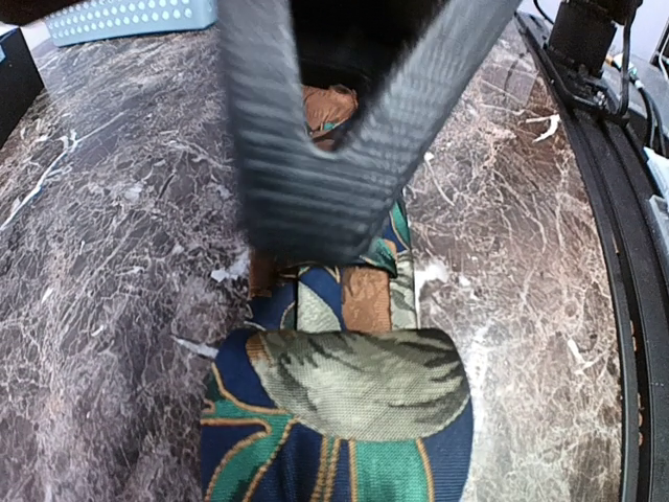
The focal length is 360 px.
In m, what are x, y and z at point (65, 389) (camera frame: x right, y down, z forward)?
(-0.102, 0.054, 0.108)

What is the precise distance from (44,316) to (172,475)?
0.09 meters

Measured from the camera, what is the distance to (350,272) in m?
0.13

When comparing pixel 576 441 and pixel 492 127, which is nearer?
pixel 576 441

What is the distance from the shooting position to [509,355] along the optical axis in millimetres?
119

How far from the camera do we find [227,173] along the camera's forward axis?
0.17 meters

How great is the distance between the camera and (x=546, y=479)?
0.09 meters

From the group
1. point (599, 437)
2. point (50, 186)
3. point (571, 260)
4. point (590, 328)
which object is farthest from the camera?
point (50, 186)

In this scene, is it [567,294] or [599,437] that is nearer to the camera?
[599,437]

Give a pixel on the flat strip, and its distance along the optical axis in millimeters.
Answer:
[350,297], 121 millimeters

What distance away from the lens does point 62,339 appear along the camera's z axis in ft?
0.40

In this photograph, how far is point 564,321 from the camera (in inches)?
4.95

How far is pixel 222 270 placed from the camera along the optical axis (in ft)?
0.46

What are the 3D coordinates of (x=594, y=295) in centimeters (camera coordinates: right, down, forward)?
(12.3, 2.0, 13.2)

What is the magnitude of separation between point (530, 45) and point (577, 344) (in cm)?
35.5

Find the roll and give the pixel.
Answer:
(355,418)

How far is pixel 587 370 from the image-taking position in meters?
0.11

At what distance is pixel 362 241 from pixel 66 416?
5.21 inches

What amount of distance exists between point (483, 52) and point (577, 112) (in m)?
0.27
